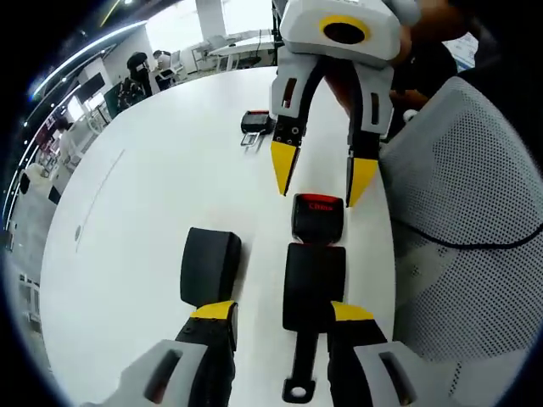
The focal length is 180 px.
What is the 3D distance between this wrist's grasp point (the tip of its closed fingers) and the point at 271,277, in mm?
48

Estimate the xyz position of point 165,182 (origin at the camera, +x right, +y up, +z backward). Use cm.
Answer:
(-17.1, 5.0, -23.0)

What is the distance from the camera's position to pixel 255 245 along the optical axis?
178mm

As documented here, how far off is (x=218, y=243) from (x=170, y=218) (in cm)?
10.2

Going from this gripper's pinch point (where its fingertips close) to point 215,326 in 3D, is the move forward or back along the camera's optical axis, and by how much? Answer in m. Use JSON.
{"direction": "back", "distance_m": 0.043}

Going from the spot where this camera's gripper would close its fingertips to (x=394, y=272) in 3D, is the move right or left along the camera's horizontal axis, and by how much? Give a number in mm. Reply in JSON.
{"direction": "right", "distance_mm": 116}

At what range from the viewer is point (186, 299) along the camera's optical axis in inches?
5.27

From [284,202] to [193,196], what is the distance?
117 millimetres

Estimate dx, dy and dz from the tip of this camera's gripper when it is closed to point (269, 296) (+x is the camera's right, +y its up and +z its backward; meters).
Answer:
(-0.012, -0.016, -0.039)

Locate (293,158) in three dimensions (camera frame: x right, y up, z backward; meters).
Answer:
(0.011, 0.046, -0.139)

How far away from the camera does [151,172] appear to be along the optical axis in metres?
0.247

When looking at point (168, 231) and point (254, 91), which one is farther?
point (254, 91)

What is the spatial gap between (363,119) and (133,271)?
299 millimetres

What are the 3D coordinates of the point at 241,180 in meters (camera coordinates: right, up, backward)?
(-0.047, 0.044, -0.219)

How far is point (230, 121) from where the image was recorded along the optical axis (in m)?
0.288

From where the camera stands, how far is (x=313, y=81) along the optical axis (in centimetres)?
11.4

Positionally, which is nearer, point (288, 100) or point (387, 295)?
point (288, 100)

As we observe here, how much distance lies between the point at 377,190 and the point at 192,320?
22.7 centimetres

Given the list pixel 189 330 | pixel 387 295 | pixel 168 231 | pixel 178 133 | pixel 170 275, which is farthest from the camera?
pixel 178 133

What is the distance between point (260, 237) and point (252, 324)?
8.7 cm

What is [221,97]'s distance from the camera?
1.169 feet

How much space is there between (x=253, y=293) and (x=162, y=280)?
0.109 meters

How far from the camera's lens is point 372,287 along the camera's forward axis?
0.490 feet

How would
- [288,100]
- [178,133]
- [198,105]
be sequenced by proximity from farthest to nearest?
1. [198,105]
2. [178,133]
3. [288,100]

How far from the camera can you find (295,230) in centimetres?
16.2

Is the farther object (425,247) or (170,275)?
(170,275)

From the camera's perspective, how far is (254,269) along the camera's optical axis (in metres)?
0.167
